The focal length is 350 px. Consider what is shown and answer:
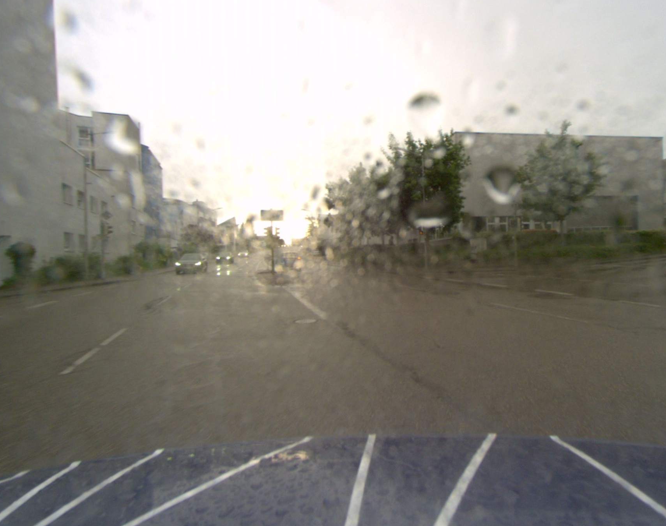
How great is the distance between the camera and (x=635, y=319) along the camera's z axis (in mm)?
7599

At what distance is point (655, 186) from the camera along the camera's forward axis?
3253 centimetres

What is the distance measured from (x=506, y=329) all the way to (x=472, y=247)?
19.1 metres

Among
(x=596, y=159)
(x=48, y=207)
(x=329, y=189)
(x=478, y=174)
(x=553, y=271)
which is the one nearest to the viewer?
(x=553, y=271)

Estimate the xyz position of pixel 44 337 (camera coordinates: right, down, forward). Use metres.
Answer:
(-5.72, 1.49, 7.93)

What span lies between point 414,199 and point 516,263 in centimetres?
809

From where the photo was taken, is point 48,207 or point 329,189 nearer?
point 48,207

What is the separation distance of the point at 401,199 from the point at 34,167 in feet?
72.9

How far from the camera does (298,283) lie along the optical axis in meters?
18.4

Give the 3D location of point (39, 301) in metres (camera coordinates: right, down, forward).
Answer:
(-10.25, 1.37, 14.00)

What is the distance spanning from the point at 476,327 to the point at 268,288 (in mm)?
10804

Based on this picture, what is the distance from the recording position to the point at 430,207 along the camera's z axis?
82.4 ft

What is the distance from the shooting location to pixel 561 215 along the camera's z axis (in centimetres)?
2233

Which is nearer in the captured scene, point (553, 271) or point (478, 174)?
point (553, 271)

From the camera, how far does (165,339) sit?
732cm

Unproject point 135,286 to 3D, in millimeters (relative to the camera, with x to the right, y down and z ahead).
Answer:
(-9470, 1153, 18665)

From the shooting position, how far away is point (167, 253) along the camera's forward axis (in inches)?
1462

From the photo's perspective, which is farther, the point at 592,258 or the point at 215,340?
the point at 592,258

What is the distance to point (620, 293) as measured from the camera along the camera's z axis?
11.3m

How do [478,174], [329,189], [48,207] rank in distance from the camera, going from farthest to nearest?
[329,189]
[478,174]
[48,207]

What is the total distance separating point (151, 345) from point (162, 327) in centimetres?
171

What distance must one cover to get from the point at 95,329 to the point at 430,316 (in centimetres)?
766

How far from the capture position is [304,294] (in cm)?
1381
